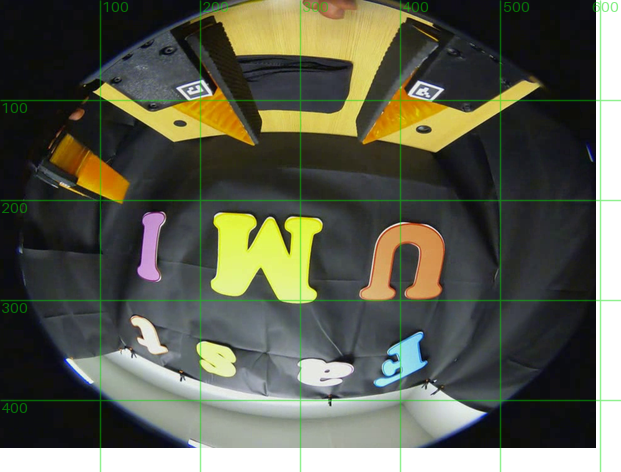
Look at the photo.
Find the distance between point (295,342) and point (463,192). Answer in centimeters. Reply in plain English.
The distance is about 83.7 centimeters.
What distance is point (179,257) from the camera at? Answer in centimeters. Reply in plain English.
It's 56.6 centimeters away.
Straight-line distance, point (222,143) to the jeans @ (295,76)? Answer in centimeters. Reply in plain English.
It's about 41.0 centimeters.
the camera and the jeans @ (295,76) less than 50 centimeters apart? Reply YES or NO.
YES
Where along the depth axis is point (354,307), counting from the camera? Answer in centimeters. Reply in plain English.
Point (354,307) sits about 55.6 centimeters away.
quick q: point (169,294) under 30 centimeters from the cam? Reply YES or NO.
NO
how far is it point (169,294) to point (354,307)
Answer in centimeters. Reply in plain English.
Roughly 65.1 centimeters in a straight line.
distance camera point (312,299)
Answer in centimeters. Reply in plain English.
The camera is 55.4 centimeters from point (312,299).
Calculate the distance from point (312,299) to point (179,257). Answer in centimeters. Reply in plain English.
My estimate is 45.7 centimeters.
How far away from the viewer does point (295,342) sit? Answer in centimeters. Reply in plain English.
56.1 centimeters, roughly.
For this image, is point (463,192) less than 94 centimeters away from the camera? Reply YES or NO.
YES
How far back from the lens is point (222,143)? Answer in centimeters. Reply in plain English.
61.9 centimeters, roughly.
